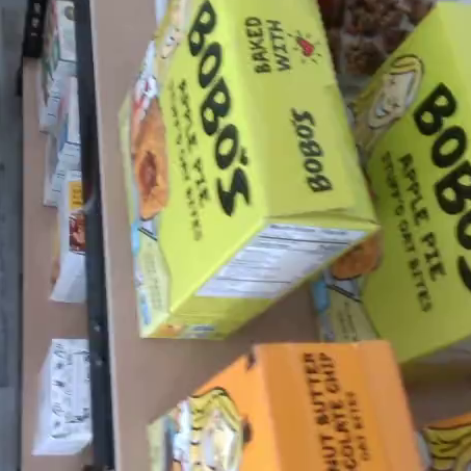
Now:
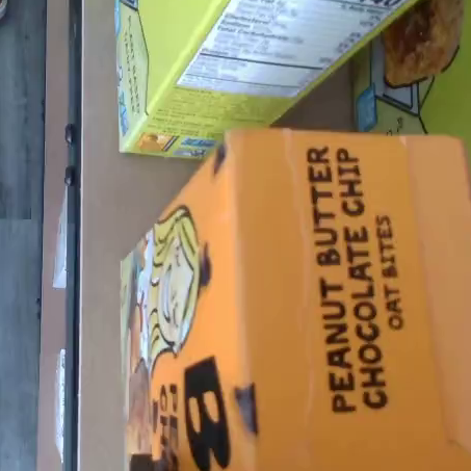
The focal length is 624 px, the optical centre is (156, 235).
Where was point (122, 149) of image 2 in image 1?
[143, 335]
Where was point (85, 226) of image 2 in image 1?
[120, 399]
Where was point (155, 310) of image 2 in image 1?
[198, 463]
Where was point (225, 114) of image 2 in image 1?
[226, 310]
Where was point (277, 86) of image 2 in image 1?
[263, 293]
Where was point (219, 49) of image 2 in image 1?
[227, 275]
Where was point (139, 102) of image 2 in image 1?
[162, 303]
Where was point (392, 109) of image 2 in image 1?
[340, 295]
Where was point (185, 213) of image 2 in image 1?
[222, 392]
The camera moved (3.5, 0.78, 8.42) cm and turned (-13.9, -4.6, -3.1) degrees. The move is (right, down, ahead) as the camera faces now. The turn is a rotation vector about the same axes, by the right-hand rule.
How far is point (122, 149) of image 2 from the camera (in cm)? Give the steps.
Same point in image 1: (143, 335)
Lens distortion: small
With the camera's turn undone = (143, 335) rotated by (13.9, 4.6, 3.1) degrees = (192, 183)
Disparity in x = 192 - 122 = 70 px
Pixels from centre = 192 - 156 = 36 px
Depth = (focal length * move right - pixels from centre * move ahead) / disparity = (624 * 3.5 - 36 * 8.42) / 70 = (2184 - 303.12) / 70 = 1880.88 / 70 = 26.9 cm
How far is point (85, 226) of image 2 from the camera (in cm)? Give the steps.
Same point in image 1: (120, 399)
Lens distortion: small
With the camera's turn undone = (120, 399) rotated by (13.9, 4.6, 3.1) degrees = (166, 243)
Disparity in x = 166 - 85 = 81 px
Pixels from centre = 166 - 156 = 10 px
Depth = (focal length * move right - pixels from centre * move ahead) / disparity = (624 * 3.5 - 10 * 8.42) / 81 = (2184 - 84.2) / 81 = 2099.8 / 81 = 25.9 cm
